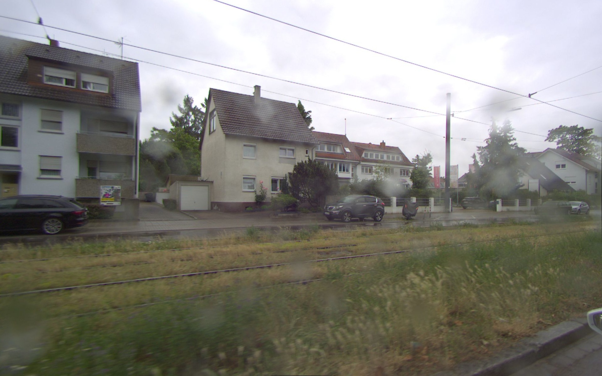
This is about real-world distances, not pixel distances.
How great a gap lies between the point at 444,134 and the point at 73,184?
30606 mm

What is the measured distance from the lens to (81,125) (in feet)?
68.5

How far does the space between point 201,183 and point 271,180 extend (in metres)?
7.36

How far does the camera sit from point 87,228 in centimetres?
1295

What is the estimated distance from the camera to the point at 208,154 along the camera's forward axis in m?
29.0

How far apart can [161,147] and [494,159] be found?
151 ft

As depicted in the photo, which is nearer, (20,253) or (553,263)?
(553,263)

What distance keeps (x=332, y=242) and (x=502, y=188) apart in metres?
32.7

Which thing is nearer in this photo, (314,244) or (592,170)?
(314,244)

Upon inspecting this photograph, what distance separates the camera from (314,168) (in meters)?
21.8

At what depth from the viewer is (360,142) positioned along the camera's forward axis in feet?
205

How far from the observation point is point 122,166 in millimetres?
22154

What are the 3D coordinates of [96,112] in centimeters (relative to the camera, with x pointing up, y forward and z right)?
(514, 2125, -1423)

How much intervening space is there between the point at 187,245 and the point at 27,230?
797 cm

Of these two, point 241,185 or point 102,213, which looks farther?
point 241,185

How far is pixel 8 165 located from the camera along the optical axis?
18209 millimetres

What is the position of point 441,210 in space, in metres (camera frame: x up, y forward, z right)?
(-1.82, 29.41, 13.22)

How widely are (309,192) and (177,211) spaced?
10.8 m

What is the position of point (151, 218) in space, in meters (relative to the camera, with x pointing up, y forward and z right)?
(-1.56, 17.63, -8.68)

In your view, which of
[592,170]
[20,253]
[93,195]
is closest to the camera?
[20,253]

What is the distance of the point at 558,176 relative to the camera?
60442 millimetres

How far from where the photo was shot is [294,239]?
1054 cm

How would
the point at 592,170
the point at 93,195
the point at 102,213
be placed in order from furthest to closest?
the point at 592,170, the point at 93,195, the point at 102,213
